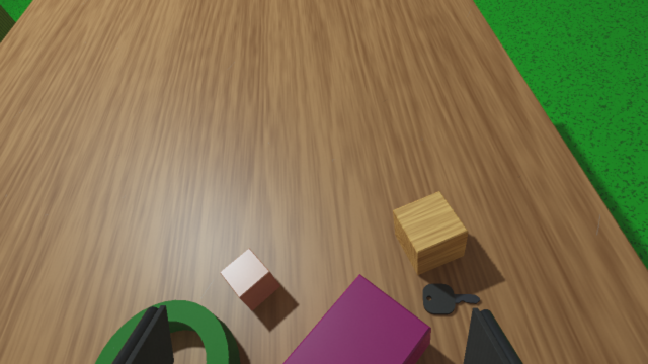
(1) how far is it the key near (443, 298) to the cube near (429, 233)
(Unit: millimeters) Number only.
Solution: 53
(2) The key near (443, 298) is how far from the camera in millimeters? Number only.
Solution: 300
(3) Of the two, the cube near (429, 233) and the spot at (392, 246), which is closest to the camera?
Solution: cube near (429, 233)
(4) Tell me the distance from the viewpoint to the spot at (516, 59). (Unit: millimeters) Number only.
Solution: 1451
(5) the depth at the spot at (180, 321) in millimeters? Number only.
Solution: 308
